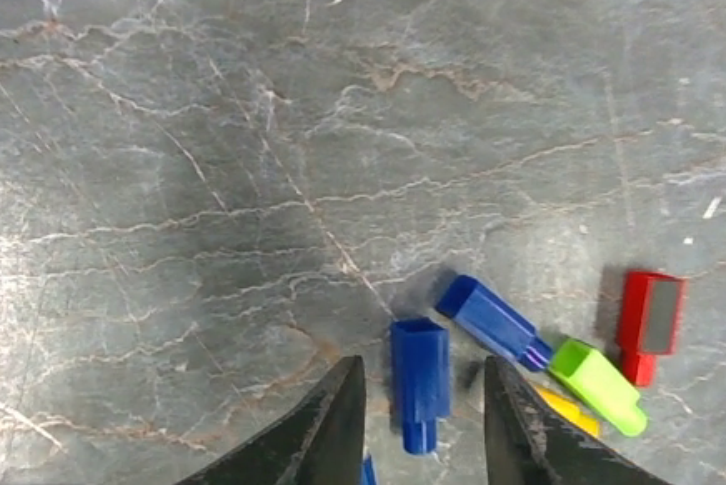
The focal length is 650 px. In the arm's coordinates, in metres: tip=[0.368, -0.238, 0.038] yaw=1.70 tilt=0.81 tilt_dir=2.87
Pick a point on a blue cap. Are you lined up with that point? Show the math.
Blue cap: at (468, 304)
Where the gripper would land if lowered straight down: (407, 360)
Gap right in the picture ~ 0.016 m
Gap up in the picture ~ 0.013 m
Picture right, in the arm's axes = (cos(yaw), sin(yaw)) = (cos(1.70), sin(1.70)) = (-0.129, 0.992)
Picture up, in the arm's axes = (-sin(yaw), cos(yaw)) = (-0.992, -0.129)
Move = gap right * picture right + gap up * picture up = 0.016 * (-0.129, 0.992) + 0.013 * (-0.992, -0.129) = (-0.015, 0.014) m
New position = tip + move = (0.368, -0.238) + (-0.015, 0.014) = (0.353, -0.224) m
Length of the move = sqrt((-0.015)**2 + 0.014**2) = 0.021 m
Lined up (within 0.02 m)? 0.021 >= 0.02, so no
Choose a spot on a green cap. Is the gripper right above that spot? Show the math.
Green cap: at (580, 367)
Where the gripper would land if lowered straight down: (407, 360)
Gap right in the picture ~ 0.051 m
Gap up in the picture ~ -0.007 m
Picture right, in the arm's axes = (cos(yaw), sin(yaw)) = (cos(1.70), sin(1.70)) = (-0.129, 0.992)
Picture up, in the arm's axes = (-sin(yaw), cos(yaw)) = (-0.992, -0.129)
Move = gap right * picture right + gap up * picture up = 0.051 * (-0.129, 0.992) + (-0.007) * (-0.992, -0.129) = (0.000, 0.051) m
New position = tip + move = (0.368, -0.238) + (0.000, 0.051) = (0.368, -0.187) m
Length of the move = sqrt(0.000**2 + 0.051**2) = 0.051 m
Lined up (within 0.02 m)? 0.051 >= 0.02, so no
